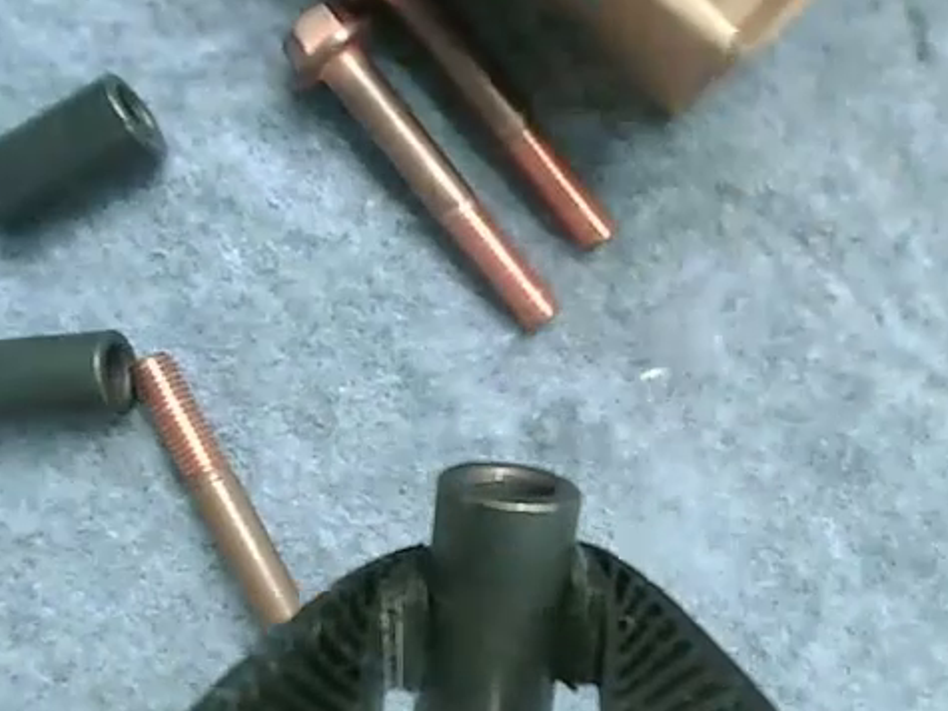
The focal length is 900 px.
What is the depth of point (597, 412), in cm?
19.2
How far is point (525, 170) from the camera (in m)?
0.180
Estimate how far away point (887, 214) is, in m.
0.187
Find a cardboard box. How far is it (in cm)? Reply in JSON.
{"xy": [675, 30], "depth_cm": 13.9}
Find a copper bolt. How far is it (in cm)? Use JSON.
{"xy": [320, 48], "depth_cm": 16.8}
